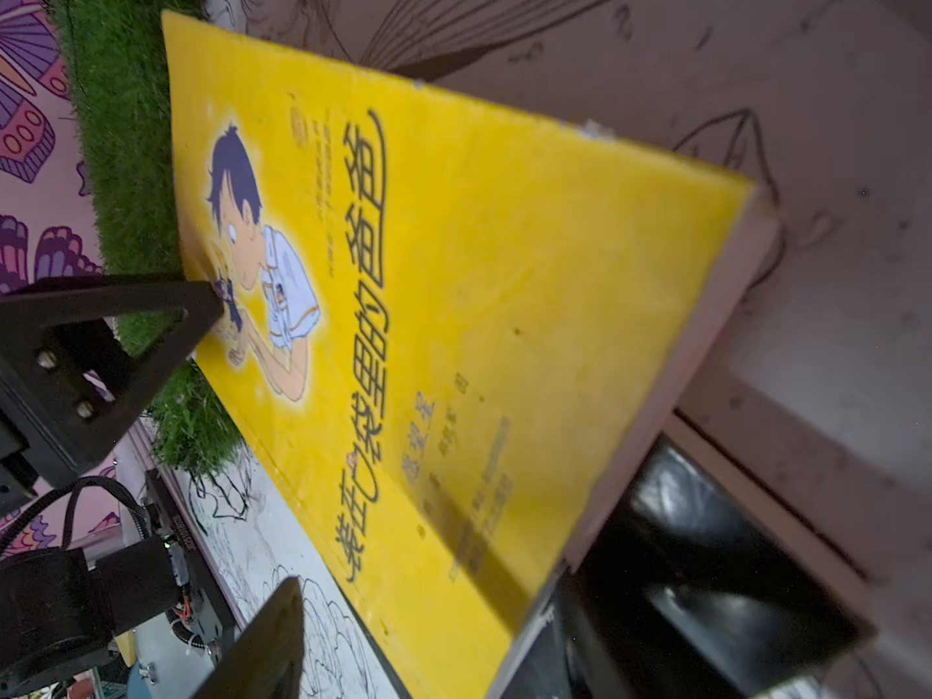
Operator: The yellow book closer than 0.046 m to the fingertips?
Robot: no
